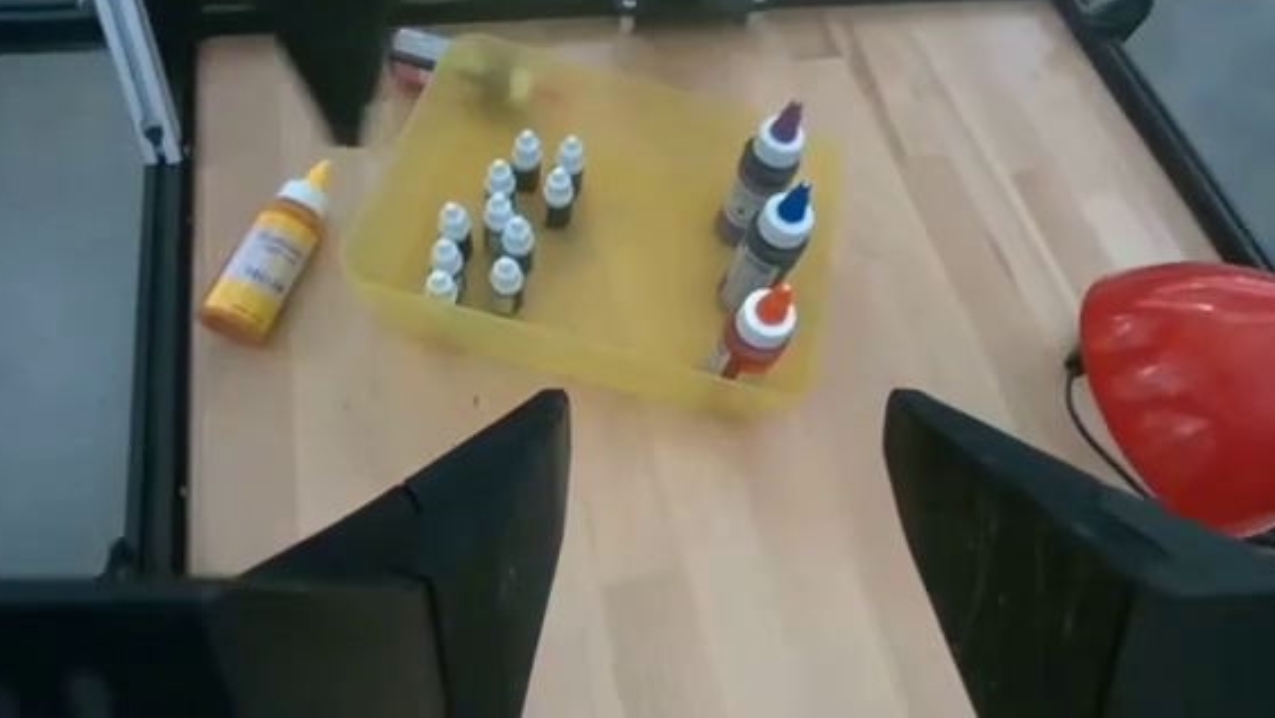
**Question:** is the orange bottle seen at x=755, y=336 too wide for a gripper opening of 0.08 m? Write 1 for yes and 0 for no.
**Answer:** 0

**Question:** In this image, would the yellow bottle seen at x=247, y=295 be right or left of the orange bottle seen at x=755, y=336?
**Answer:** Left

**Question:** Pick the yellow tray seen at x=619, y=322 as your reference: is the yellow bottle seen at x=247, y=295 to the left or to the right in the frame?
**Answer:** Left

